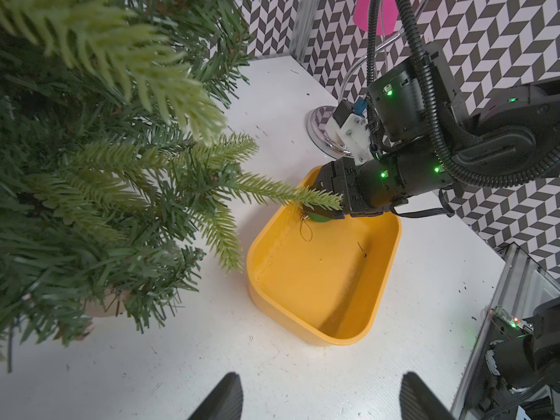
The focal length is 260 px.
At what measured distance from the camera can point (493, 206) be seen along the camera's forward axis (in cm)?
55.5

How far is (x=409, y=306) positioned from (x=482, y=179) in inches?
9.91

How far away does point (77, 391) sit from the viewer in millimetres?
251

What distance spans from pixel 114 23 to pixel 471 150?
247mm

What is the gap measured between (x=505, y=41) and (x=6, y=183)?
0.671 metres

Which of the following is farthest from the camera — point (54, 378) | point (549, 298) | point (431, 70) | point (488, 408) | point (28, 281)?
point (549, 298)

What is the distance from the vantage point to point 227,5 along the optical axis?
0.131 m

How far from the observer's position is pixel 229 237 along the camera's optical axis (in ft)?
0.502

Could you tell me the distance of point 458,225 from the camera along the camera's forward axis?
547 millimetres

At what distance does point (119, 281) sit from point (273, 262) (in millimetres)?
267

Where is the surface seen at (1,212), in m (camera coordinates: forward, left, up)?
(0.114, 0.107, -0.002)

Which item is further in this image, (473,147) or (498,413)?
(498,413)

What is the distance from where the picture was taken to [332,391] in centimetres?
29.8

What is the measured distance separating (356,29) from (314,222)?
0.470m

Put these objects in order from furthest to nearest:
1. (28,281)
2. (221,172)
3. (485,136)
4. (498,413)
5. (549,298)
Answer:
(549,298) → (498,413) → (485,136) → (221,172) → (28,281)

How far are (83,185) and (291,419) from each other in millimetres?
283

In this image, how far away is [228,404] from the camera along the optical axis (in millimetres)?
76

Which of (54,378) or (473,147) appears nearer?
(473,147)

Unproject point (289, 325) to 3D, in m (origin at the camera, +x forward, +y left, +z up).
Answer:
(0.301, -0.013, -0.129)

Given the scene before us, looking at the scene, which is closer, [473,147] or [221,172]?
[221,172]

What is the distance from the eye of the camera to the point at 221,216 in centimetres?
14.7

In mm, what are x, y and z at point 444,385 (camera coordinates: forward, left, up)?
(334, -235, -234)

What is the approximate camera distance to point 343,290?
14.88 inches
